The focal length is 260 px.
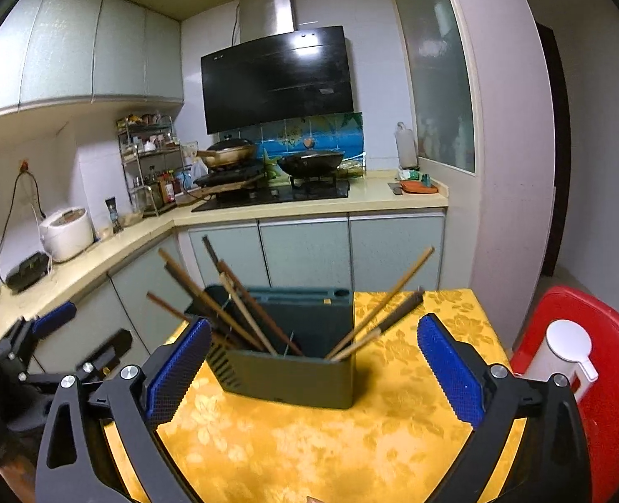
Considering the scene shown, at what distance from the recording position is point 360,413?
0.302 metres

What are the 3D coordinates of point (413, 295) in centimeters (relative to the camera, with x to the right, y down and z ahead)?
(8.2, 3.5, 19.0)

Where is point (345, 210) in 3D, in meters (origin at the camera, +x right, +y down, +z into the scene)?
(0.137, -0.155, 0.954)

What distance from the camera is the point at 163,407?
66 millimetres

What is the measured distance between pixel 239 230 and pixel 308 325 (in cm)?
82.8

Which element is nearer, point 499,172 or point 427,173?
point 499,172

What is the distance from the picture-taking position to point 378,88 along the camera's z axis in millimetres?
1196

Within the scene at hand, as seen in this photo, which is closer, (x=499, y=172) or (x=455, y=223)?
(x=499, y=172)

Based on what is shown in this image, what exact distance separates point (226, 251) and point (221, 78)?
3.263 ft

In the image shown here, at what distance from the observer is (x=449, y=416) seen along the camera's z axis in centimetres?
26.1

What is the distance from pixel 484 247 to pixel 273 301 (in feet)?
2.192

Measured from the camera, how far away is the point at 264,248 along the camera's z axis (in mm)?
1081

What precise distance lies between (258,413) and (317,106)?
132.2cm

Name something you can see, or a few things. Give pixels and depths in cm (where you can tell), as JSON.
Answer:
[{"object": "yellow floral cloth", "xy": [317, 441], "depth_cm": 26.9}, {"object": "white kettle", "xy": [563, 353]}, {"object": "dark green utensil holder", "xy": [292, 370], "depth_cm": 28.7}, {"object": "red plastic stool", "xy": [600, 370]}]

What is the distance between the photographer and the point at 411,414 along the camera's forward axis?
283 millimetres

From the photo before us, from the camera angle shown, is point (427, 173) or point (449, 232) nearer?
point (449, 232)

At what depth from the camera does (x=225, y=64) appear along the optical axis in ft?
3.683

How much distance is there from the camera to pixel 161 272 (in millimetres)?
1017
